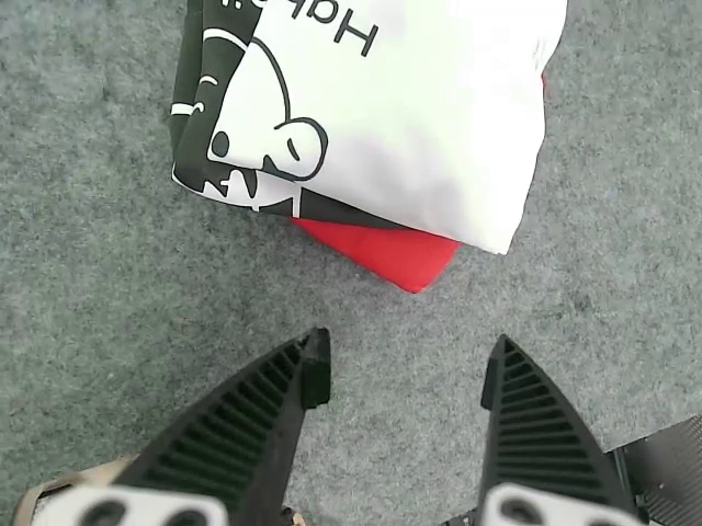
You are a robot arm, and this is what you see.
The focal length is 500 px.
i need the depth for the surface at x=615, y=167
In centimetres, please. 32.6 centimetres.
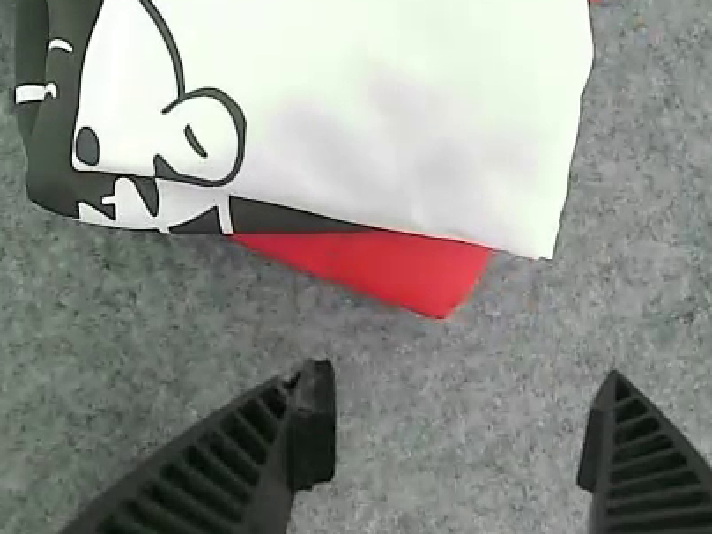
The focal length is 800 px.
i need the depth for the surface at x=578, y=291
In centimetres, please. 30.3 centimetres.
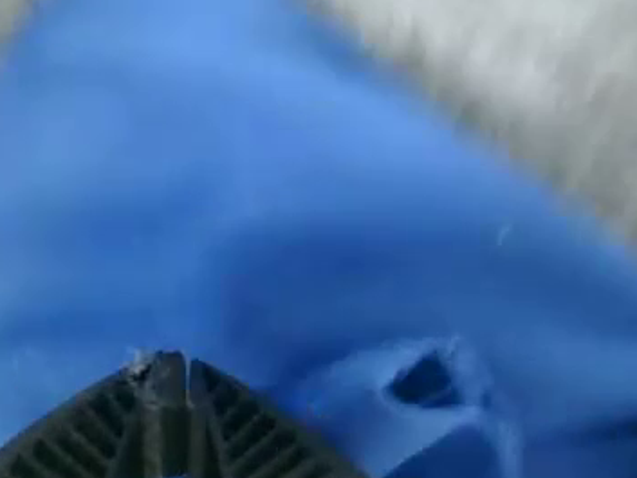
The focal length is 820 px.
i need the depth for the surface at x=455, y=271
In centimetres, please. 15.3 centimetres.
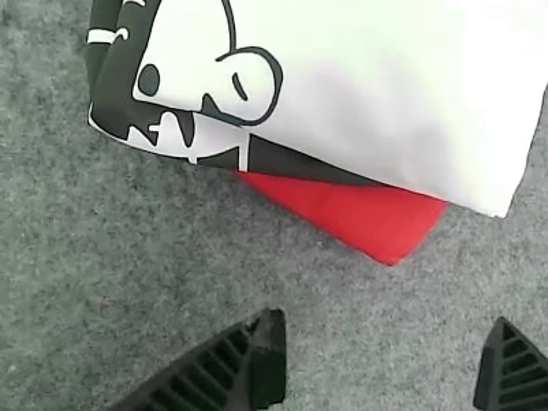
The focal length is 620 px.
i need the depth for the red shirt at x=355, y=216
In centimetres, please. 25.5 centimetres.
